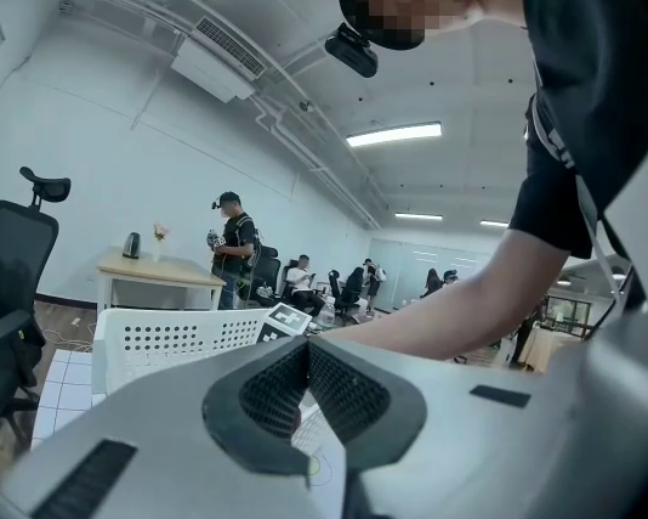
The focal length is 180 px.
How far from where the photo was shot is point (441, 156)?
3.09 metres

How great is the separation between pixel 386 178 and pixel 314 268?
3.01 m

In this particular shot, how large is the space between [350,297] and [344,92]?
3.65 metres

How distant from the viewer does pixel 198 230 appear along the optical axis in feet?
6.66

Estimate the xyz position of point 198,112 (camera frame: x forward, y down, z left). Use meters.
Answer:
(1.605, -1.878, 1.588)

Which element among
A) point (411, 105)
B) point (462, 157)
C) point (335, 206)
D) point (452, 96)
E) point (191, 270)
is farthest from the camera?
point (335, 206)

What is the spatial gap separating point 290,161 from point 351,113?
1.37m

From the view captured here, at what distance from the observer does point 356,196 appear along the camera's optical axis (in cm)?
463.7

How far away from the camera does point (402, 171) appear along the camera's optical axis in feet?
13.18

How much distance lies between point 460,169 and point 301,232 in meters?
3.77

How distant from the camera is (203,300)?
7.620 feet

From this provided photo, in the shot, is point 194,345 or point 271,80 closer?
point 194,345

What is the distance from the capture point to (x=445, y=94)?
68.24 inches

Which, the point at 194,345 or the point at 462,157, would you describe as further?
the point at 462,157

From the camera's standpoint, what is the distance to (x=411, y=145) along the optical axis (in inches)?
118.66

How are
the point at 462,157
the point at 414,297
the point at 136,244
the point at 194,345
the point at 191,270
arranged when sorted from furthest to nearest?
1. the point at 414,297
2. the point at 462,157
3. the point at 191,270
4. the point at 136,244
5. the point at 194,345

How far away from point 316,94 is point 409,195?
363.3cm

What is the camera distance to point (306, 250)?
3.88 m

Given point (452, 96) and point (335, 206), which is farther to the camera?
point (335, 206)

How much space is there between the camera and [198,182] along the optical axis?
189.1cm

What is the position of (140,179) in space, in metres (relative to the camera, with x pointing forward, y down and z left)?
(1.322, -0.845, 1.996)

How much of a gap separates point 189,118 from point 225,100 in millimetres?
512

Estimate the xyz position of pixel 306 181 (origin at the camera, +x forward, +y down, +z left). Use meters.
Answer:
(3.514, -1.583, 0.344)
